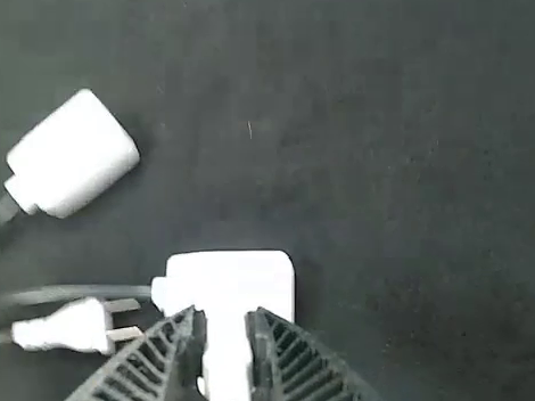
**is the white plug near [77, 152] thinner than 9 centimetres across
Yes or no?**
yes

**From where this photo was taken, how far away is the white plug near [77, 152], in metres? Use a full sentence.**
Seen from the camera, the white plug near [77, 152] lies at a depth of 0.223 metres.

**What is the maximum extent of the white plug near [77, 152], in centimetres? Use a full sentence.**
In the real world, the longest dimension of the white plug near [77, 152] is about 5.7 centimetres.

